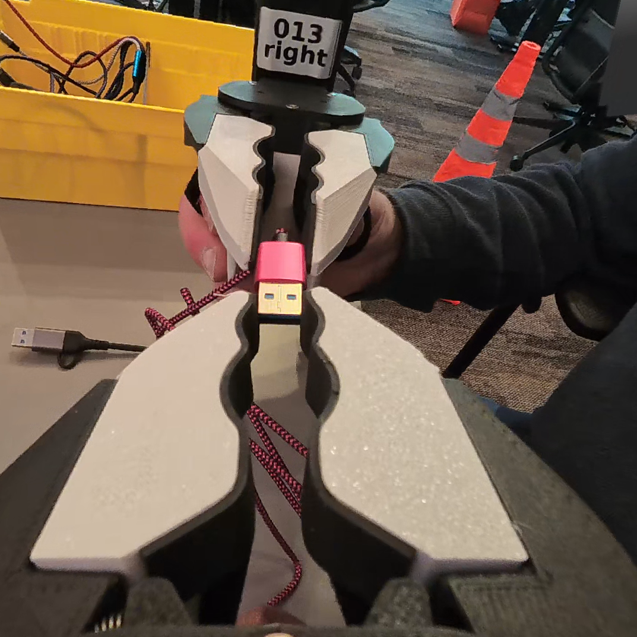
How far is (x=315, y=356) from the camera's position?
0.328 feet

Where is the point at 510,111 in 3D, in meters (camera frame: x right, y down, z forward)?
(0.488, -0.529, 1.301)

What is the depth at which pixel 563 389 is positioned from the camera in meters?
0.327

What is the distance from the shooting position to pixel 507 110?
1.295 meters

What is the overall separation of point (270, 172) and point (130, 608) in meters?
0.182

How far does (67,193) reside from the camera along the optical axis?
0.408 m

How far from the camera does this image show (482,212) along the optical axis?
36.1 centimetres

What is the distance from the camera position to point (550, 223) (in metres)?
0.385

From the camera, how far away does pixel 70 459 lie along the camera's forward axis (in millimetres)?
73

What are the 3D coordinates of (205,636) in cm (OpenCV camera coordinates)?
(-1.2, 3.4, 4.9)

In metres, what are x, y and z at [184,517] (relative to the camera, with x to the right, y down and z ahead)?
(-0.019, 0.028, 0.065)

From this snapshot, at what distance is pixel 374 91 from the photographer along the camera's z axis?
274.4cm

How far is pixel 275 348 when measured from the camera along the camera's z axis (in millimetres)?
367
